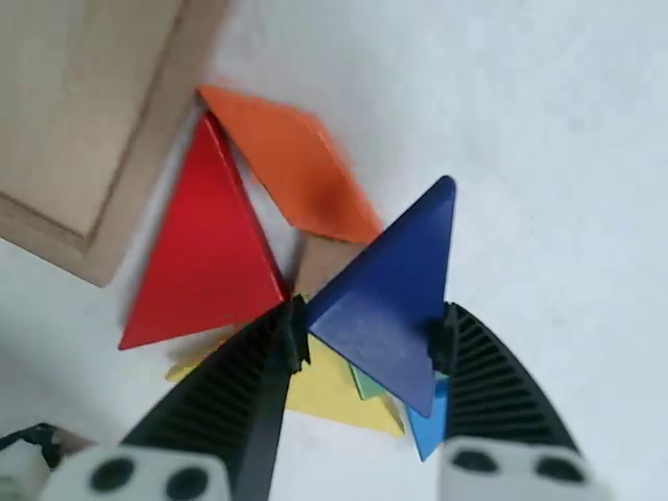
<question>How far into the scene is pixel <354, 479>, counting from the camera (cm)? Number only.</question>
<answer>21.4</answer>
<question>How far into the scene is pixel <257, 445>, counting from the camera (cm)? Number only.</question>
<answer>8.9</answer>
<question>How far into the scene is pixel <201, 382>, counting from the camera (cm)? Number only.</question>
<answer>9.6</answer>
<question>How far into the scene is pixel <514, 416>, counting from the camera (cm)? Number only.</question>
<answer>8.7</answer>
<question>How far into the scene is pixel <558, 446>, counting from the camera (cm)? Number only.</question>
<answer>8.2</answer>
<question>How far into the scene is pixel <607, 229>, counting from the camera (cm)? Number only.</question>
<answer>15.9</answer>
